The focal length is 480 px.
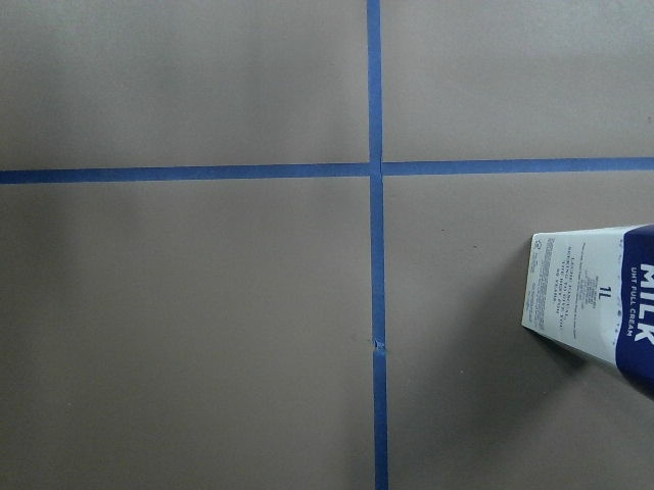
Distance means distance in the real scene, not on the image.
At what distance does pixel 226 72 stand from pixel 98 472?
31.8 cm

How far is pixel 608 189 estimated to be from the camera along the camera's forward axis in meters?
0.354

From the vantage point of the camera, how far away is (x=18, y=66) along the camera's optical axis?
1.156 ft

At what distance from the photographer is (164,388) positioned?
0.360m

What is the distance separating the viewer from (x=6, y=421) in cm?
36.2

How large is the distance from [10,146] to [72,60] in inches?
3.11

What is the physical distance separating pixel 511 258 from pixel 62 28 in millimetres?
376

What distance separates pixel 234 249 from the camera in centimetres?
35.6

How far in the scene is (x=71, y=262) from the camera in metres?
0.357

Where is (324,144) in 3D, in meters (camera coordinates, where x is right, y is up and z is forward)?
(-0.002, 0.077, 0.354)

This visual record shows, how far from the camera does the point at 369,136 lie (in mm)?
353

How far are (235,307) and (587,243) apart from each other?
0.789 ft

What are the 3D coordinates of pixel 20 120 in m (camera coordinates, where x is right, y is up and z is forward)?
(-0.229, 0.095, 0.354)

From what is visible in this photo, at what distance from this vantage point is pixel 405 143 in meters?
0.353

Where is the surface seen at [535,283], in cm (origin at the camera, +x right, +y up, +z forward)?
(15.0, -2.6, 34.1)

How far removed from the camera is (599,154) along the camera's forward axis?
35.3 cm

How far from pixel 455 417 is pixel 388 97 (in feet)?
0.805

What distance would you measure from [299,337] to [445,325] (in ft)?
0.360
